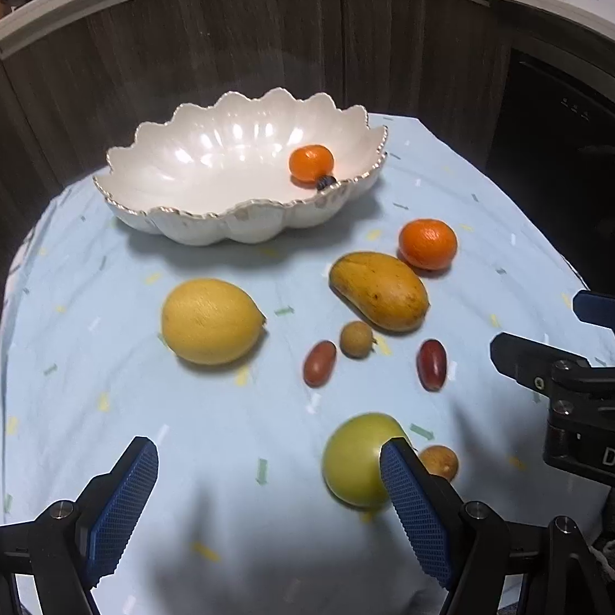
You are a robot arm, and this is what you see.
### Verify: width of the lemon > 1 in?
Yep.

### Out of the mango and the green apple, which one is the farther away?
The mango.

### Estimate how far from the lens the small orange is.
Approximately 11.3 in.

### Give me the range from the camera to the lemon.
Approximately 7.5 in.

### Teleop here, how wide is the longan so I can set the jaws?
Approximately 0.9 in.

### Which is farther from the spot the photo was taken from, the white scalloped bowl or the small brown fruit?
The white scalloped bowl.

